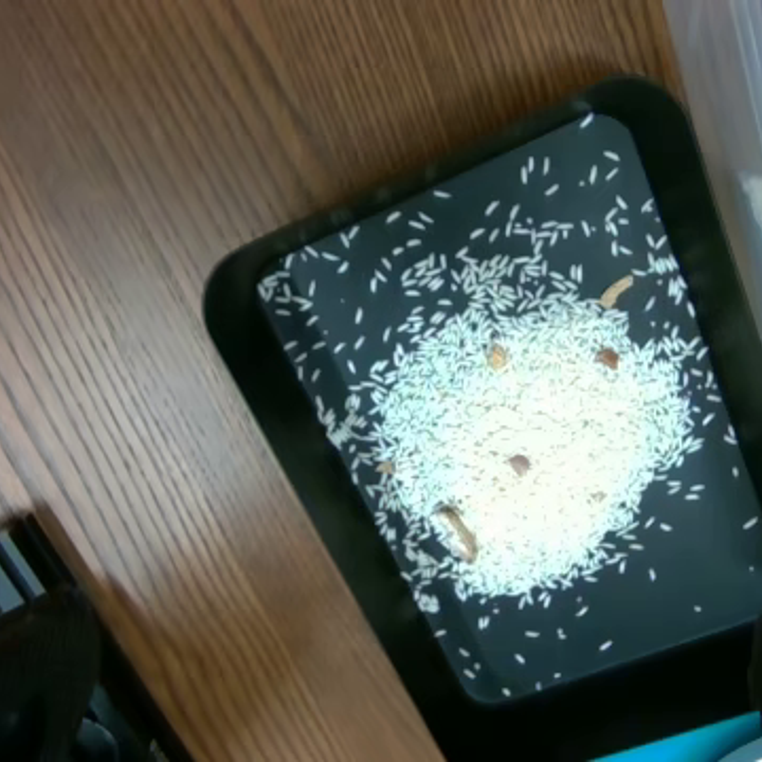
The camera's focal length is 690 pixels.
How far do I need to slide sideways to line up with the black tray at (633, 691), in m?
right: 0.101
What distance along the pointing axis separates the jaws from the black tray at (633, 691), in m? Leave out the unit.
0.164
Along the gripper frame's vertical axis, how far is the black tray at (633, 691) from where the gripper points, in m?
down: 0.211
